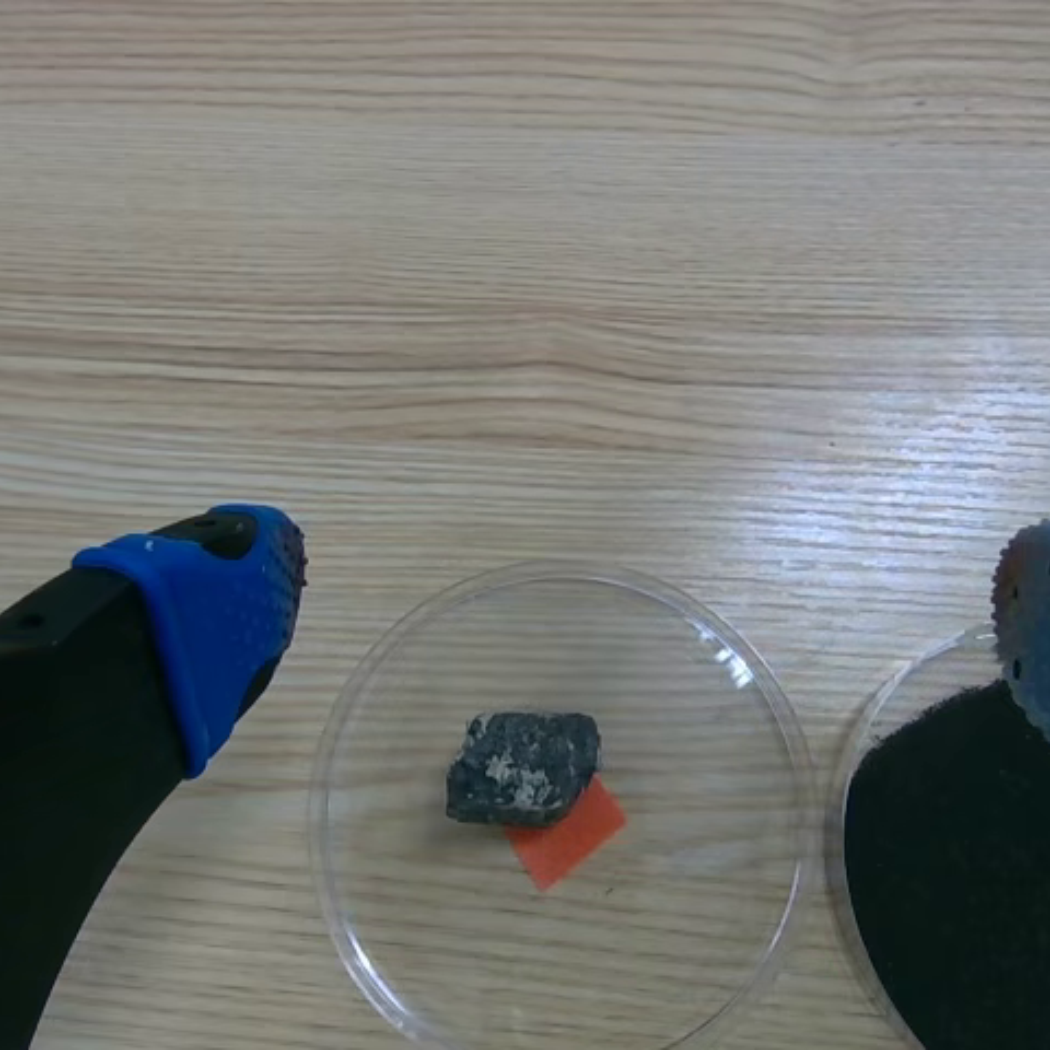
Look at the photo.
Does the rough grey mineral at (523, 771) have a width larger than 10 millimeters? Reply YES or NO.
YES.
What's the camera's distance to the rough grey mineral at (523, 771)?
Approx. 146 millimeters.
